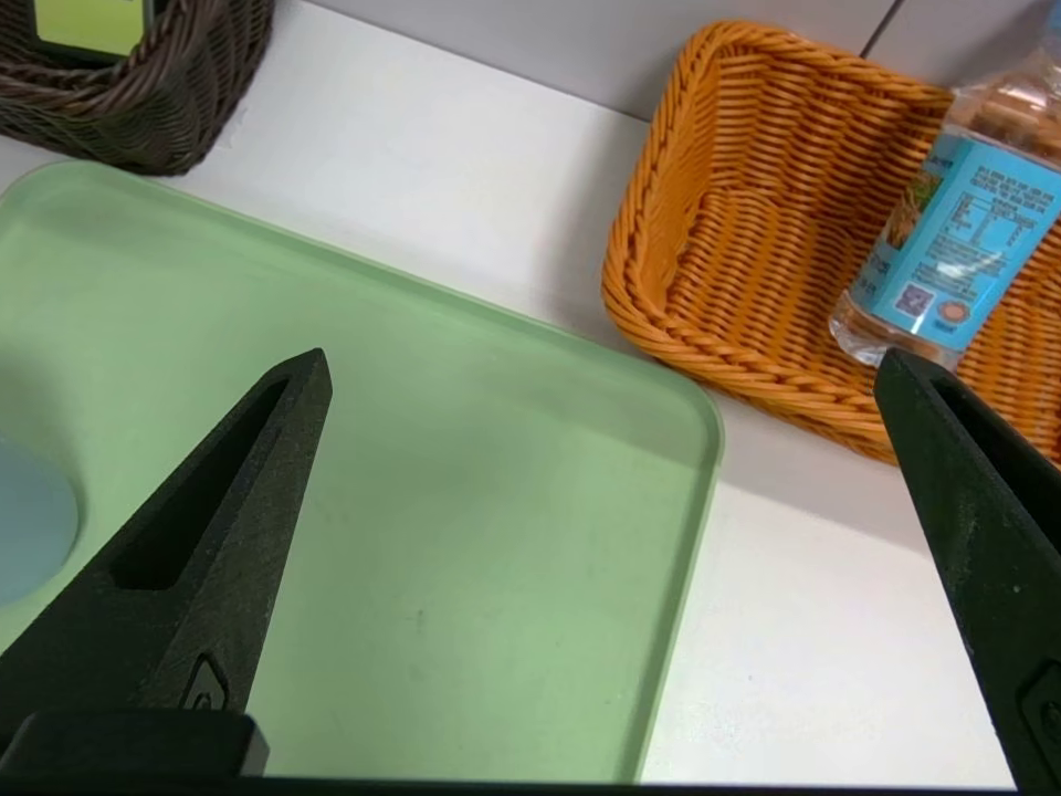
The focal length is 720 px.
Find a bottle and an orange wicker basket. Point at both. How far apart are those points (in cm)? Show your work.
Bottle: at (1026, 136), depth ≈ 29.4 cm
Orange wicker basket: at (790, 128), depth ≈ 38.7 cm
Difference across the image ≈ 7.5 cm
Depth difference = 38.7 − 29.4 = 9.3 cm
Total distance = √(difference across the image² + depth difference²) = √(7.5² + 9.3²) = 11.9 cm
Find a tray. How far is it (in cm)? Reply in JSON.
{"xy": [471, 634], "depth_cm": 31.6}
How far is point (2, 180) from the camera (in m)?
0.377
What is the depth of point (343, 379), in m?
0.354
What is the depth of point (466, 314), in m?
0.374
